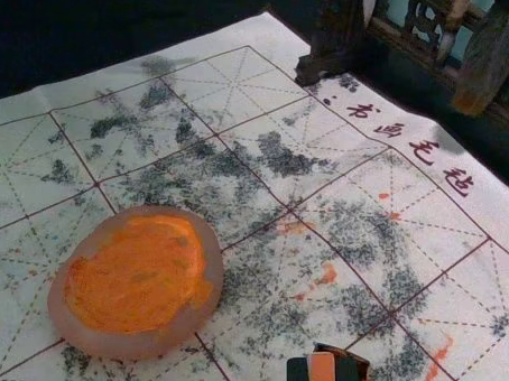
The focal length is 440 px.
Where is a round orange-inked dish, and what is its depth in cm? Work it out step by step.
Position in the image: (139, 285)
Opposite edges: (76, 345), (206, 223)
Size in pixels = √((206 − 76)² + (345 − 223)²) = 178 px
Real size ≈ 10.0 cm
Depth = focal length × real size ÷ size in pixels = 440 × 10.0 ÷ 178 = 24.7 cm
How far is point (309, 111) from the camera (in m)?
0.379
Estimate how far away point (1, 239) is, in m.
0.281
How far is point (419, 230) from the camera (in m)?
0.298
